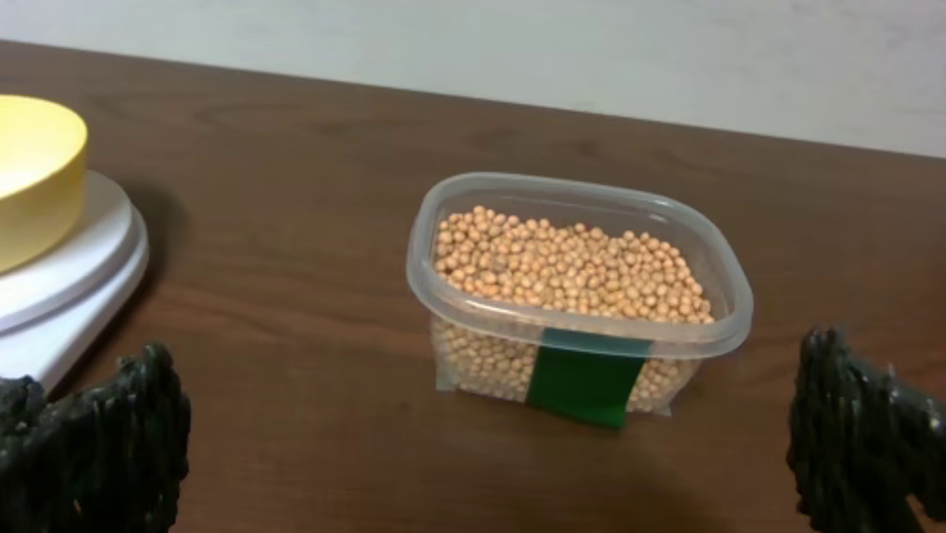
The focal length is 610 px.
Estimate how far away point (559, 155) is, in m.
0.54
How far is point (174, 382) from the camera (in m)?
0.10
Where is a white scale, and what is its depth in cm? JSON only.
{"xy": [10, 326], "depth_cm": 26.7}
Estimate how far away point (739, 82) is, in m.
0.61
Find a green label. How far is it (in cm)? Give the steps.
Location: (584, 380)
Opposite edges: (537, 361), (633, 385)
Size in the image = √((633 - 537)² + (385 - 361)²) = 99 px
Physical size ≈ 4.5 cm
Distance = focal length · physical size / size in the image = 610 · 4.5 / 99 = 27.7 cm
